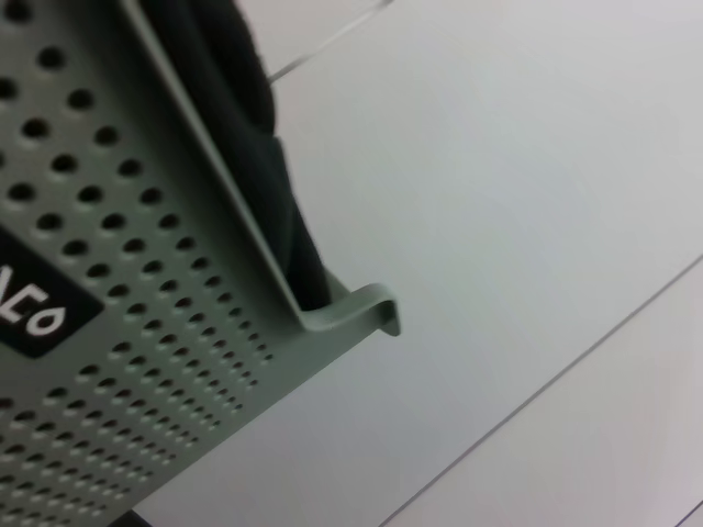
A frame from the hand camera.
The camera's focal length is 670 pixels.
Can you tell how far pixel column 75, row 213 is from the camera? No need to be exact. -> 150mm
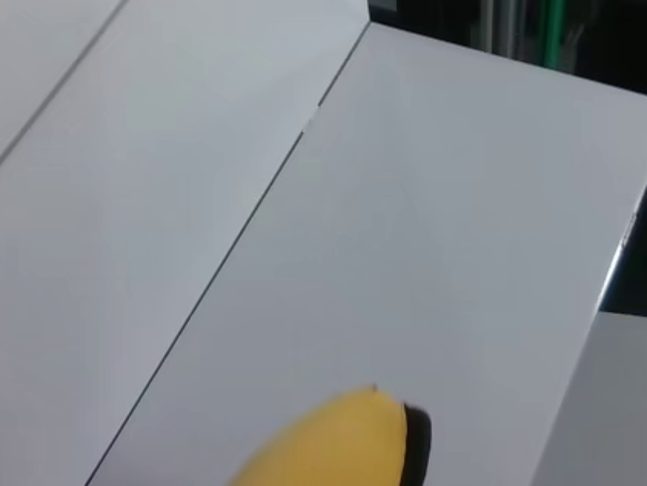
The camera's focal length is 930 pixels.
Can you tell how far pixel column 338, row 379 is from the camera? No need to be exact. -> 964mm
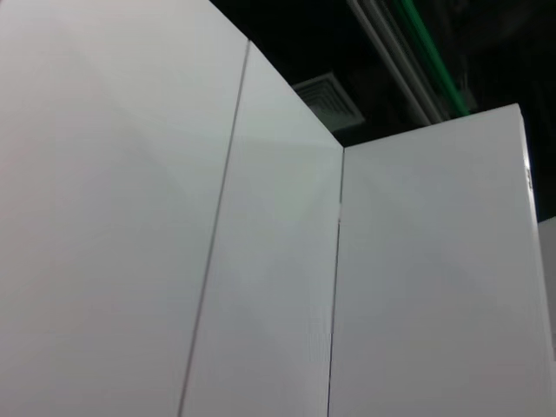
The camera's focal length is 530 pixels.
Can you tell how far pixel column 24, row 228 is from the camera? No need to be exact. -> 584mm
